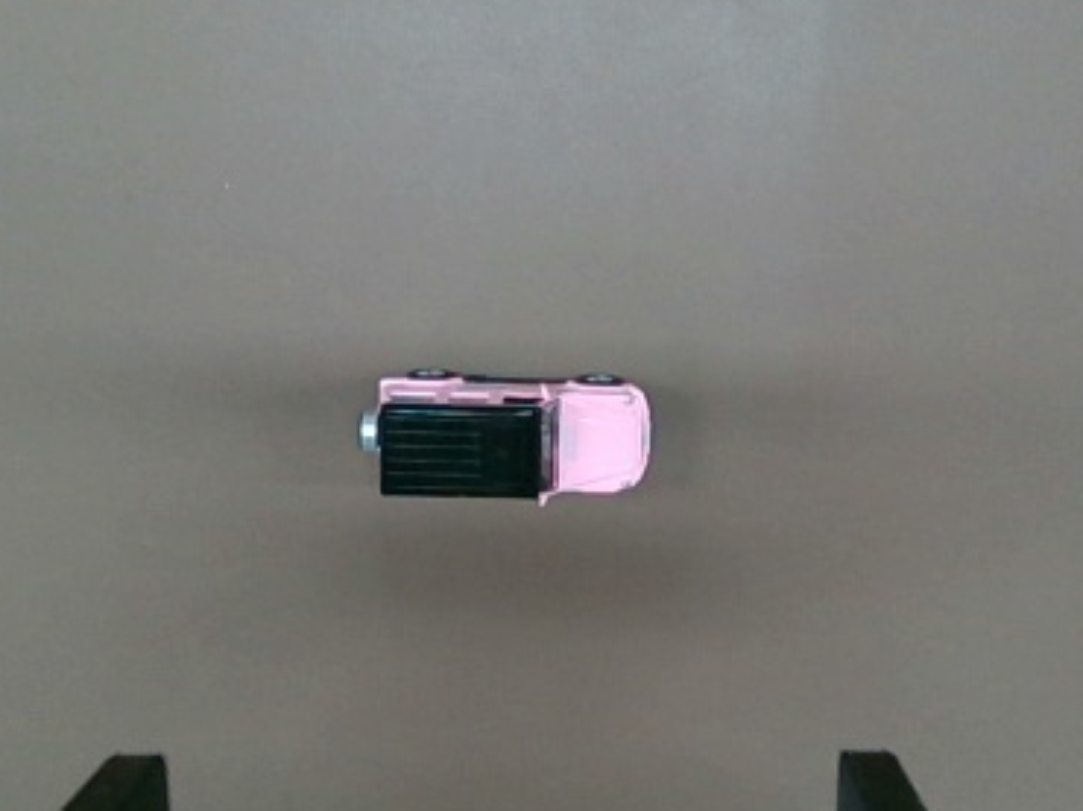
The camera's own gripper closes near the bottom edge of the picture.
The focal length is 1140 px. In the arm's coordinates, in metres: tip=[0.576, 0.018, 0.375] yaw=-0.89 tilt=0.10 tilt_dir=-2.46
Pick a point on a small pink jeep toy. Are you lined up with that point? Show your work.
Small pink jeep toy: pixel (446, 434)
Going straight down, the gripper lands at: (555, 325)
Offset right in the image ~ -0.048 m
Offset up in the image ~ -0.038 m
Image right, in the arm's axes = (cos(yaw), sin(yaw)) = (cos(-0.89), sin(-0.89)) = (0.629, -0.777)
Image up, in the arm's axes = (-sin(yaw), cos(yaw)) = (0.777, 0.629)
Move = offset right * image right + offset up * image up = -0.048 * (0.629, -0.777) + (-0.038) * (0.777, 0.629) = (-0.060, 0.013) m
Target = tip + move = (0.576, 0.018) + (-0.060, 0.013) = (0.516, 0.031) m
Length of the move = sqrt((-0.060)**2 + 0.013**2) = 0.061 m
Lined up (within 0.02 m)? 0.061 >= 0.02, so no
